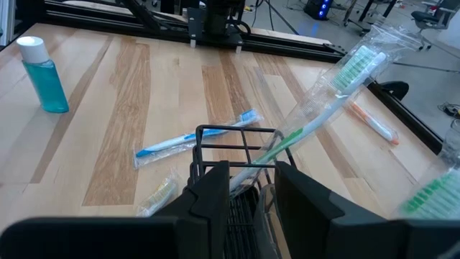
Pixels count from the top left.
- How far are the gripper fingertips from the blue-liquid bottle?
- The gap is 28 centimetres.
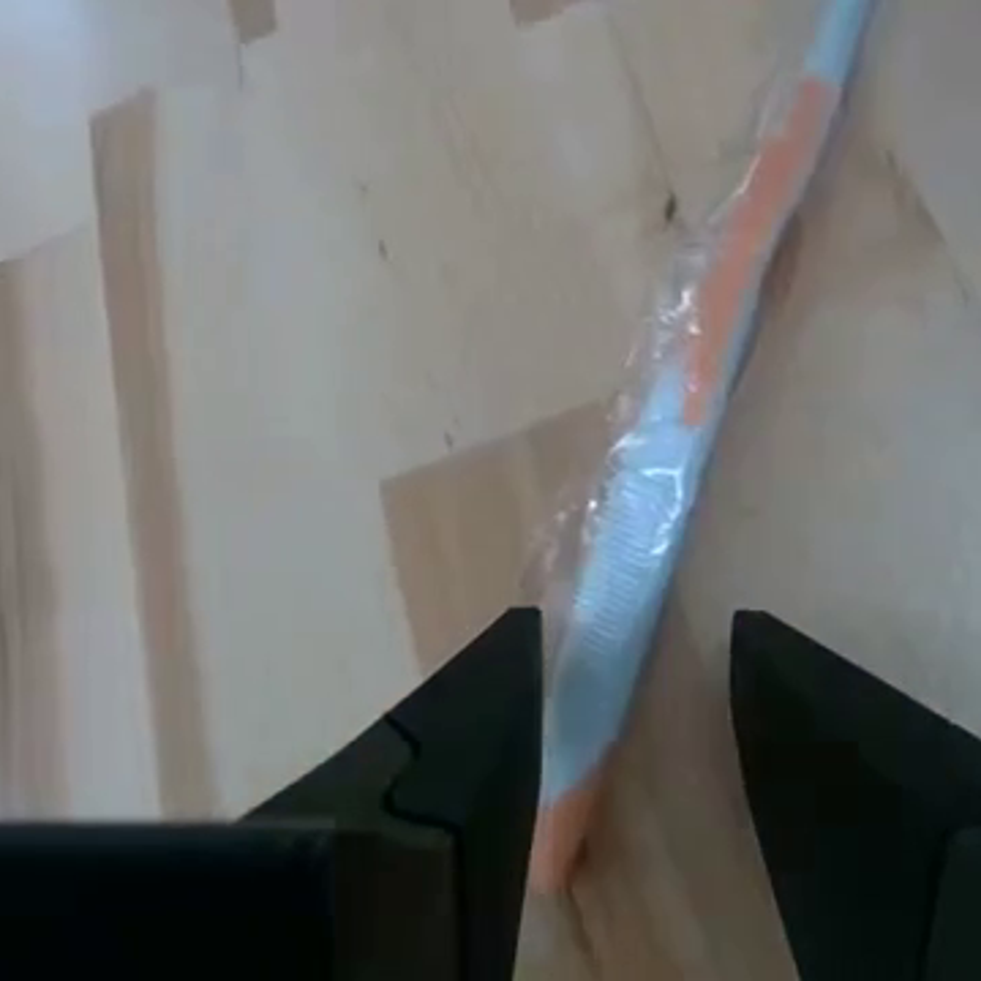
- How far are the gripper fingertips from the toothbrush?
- The gap is 3 centimetres.
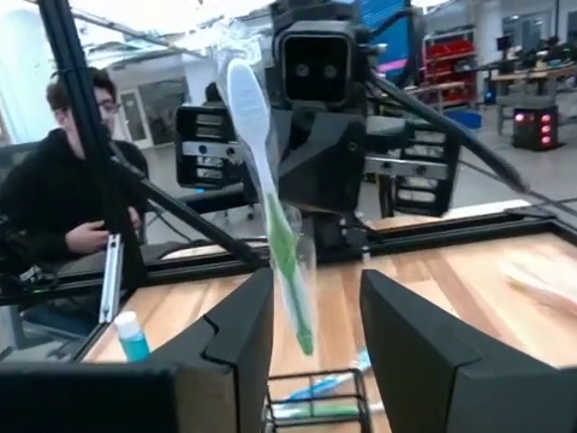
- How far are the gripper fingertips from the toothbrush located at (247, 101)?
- The gap is 8 centimetres.
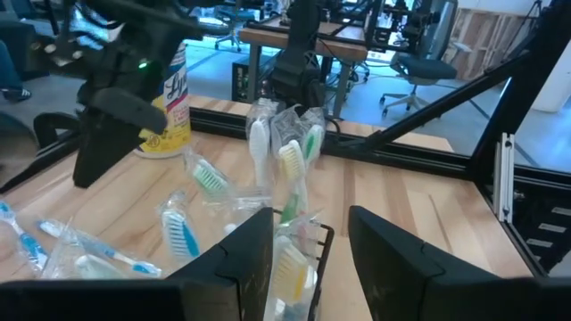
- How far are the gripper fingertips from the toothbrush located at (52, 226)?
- The gap is 39 centimetres.
